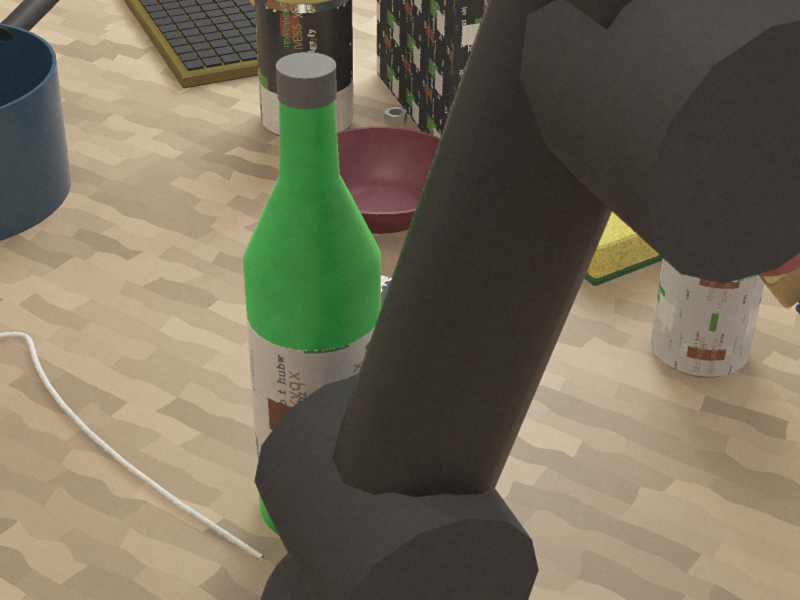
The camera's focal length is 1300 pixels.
Please estimate how far the nut at pixel (395, 116) lies from the spot at (451, 174). Reply in plain English.
Answer:
The actual distance between the nut at pixel (395, 116) and the spot at (451, 174) is close to 681 millimetres.
Work out how far the nut at pixel (395, 116) is from the camera's viewpoint. Reply in plain English.
Answer:
The nut at pixel (395, 116) is at a depth of 1233 millimetres.
Estimate how far from the lens the spot at (30, 422) is. Reply in plain English.
Answer:
Measured from the camera, the spot at (30, 422) is 884 millimetres away.
The spot at (88, 25) further away than the bottle at pixel (307, 258)? Write 1 for yes and 0 for no.
Answer:
1
At what distance from the camera does the spot at (402, 533) appear? Reply in plain English.
Answer:
In camera coordinates, the spot at (402, 533) has a depth of 603 millimetres.
Estimate depth: the spot at (390, 349). Reply in plain English.
Answer:
The scene depth at the spot at (390, 349) is 602 millimetres.
Next, the distance between the bottle at pixel (307, 258) and the spot at (30, 422). Reply in plain English.
Answer:
The segment joining the bottle at pixel (307, 258) and the spot at (30, 422) has a length of 304 millimetres.
